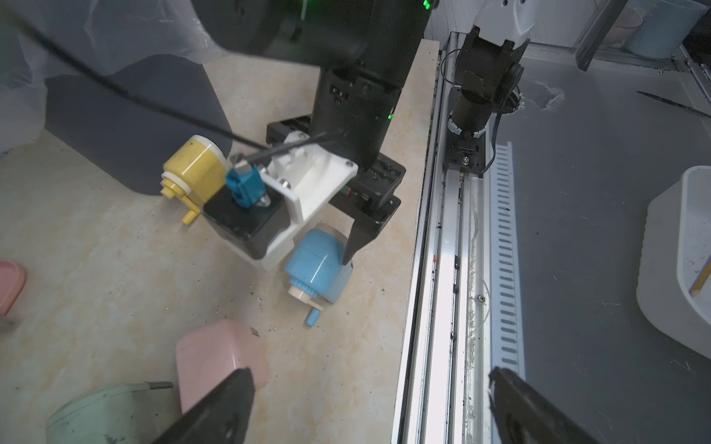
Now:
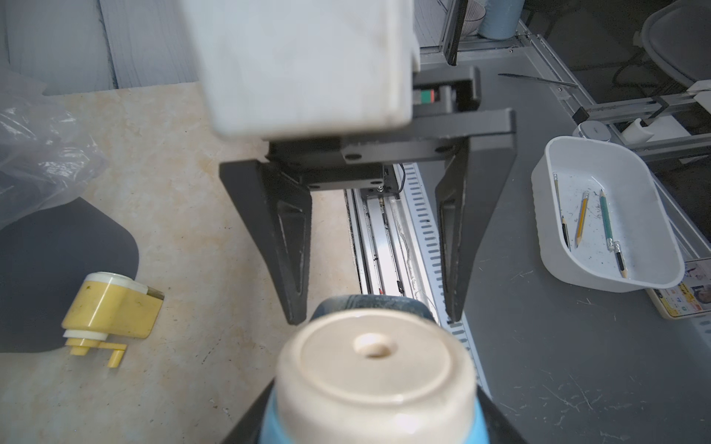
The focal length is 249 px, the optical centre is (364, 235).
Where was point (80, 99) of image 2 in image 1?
hidden
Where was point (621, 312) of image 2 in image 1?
out of view
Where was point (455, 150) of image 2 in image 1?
moved
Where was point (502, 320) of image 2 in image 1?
[566, 339]
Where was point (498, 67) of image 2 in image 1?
[640, 85]
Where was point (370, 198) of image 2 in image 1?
[452, 168]
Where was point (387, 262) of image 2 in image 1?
[450, 235]
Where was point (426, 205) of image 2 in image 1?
[510, 194]
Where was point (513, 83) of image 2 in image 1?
[653, 105]
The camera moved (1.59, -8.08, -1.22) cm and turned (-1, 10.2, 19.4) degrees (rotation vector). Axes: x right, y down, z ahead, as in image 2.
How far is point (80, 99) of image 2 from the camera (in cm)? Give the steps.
Match in image 1: hidden, so can't triangulate
Depth by eye ≈ 53.6 cm
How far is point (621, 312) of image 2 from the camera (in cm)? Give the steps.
Match in image 1: out of view, so can't triangulate
Depth by eye ≈ 36.9 cm
